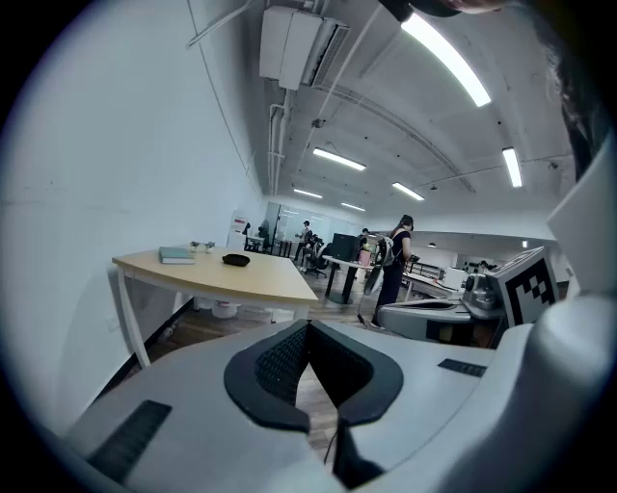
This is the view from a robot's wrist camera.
depth at the surface at (280, 319) (meters)	1.69
measured depth of the surface at (194, 321) (meters)	1.17
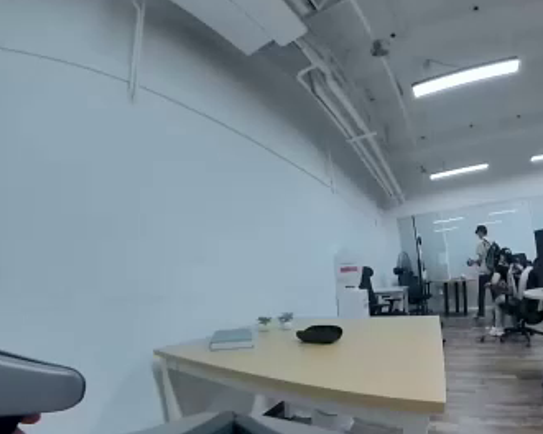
depth at the surface at (5, 203) (meters)	0.63
measured depth of the surface at (104, 336) (meters)	0.78
